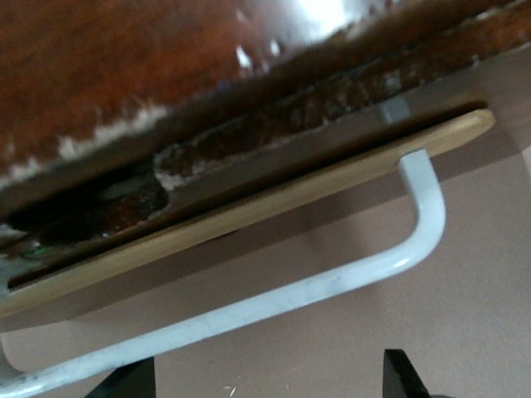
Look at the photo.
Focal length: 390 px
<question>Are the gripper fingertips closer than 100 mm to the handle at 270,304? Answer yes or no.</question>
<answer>yes</answer>
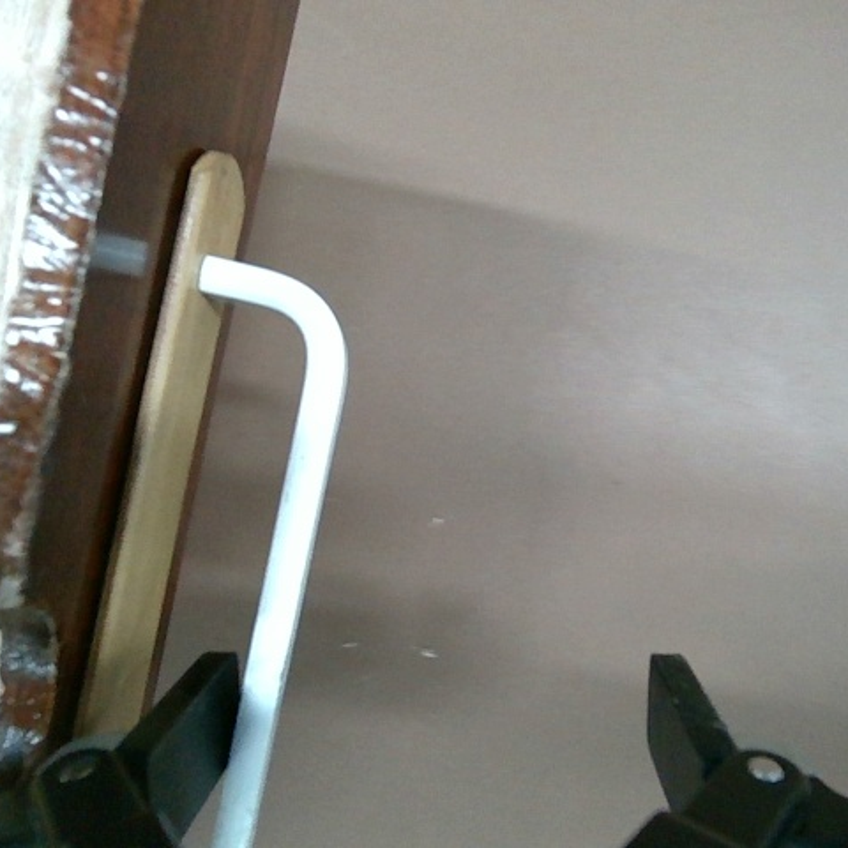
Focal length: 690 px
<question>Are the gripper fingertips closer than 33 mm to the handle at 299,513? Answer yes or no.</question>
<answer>no</answer>
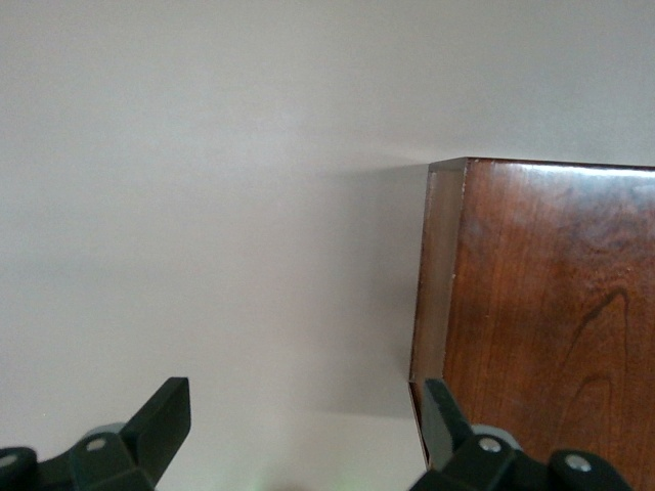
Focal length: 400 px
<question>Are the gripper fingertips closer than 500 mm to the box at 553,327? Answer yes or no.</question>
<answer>yes</answer>
